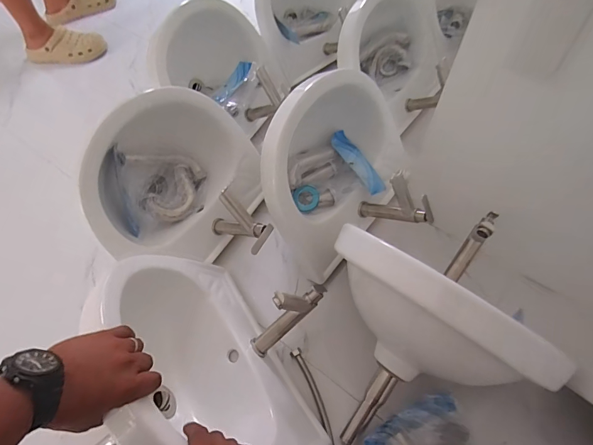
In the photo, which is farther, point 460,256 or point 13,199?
point 13,199

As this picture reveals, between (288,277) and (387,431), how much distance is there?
14.54 inches

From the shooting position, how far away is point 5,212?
3.268ft

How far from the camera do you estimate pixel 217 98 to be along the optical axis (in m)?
0.983

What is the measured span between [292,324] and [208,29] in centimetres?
79.4

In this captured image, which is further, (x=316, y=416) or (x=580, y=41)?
(x=316, y=416)

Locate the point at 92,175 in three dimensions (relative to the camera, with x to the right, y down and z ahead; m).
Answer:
(-0.363, -0.084, 0.648)

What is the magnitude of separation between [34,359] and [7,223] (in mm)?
848

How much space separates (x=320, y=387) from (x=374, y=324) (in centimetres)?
18.2

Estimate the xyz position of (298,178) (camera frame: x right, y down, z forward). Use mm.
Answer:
(4, -100, 821)

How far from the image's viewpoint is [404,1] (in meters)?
1.026

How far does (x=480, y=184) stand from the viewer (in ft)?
2.815

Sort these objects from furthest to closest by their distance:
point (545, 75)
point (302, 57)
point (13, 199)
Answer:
point (302, 57) > point (13, 199) > point (545, 75)

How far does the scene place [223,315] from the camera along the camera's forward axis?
2.246 feet

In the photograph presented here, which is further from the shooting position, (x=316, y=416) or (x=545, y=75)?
(x=316, y=416)

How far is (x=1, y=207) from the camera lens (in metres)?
1.001

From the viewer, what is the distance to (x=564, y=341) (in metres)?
0.775

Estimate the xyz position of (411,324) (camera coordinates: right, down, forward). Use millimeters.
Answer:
(182, 162, 578)

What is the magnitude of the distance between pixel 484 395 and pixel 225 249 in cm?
64.4

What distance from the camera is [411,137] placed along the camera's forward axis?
1.023 m

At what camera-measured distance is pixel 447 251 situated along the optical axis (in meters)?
0.886

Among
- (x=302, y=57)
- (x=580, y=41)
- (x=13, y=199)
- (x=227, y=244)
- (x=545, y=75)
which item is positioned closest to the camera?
(x=580, y=41)

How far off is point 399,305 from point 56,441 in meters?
0.651
